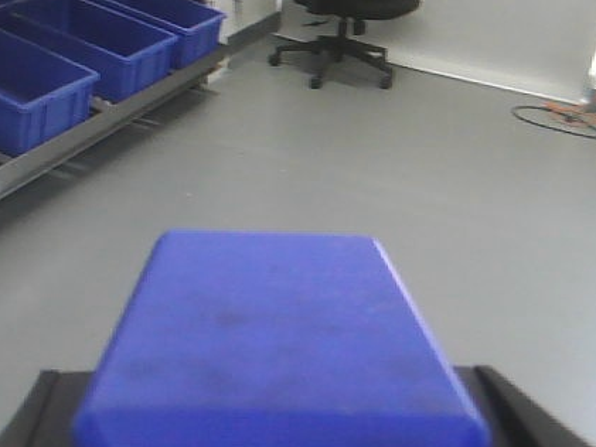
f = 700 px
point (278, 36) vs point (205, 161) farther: point (278, 36)
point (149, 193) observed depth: 2.20 meters
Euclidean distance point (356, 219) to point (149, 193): 0.66 meters
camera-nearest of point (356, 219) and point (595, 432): point (595, 432)
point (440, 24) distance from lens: 3.59 meters
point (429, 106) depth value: 3.25 meters
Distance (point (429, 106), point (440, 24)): 0.59 meters
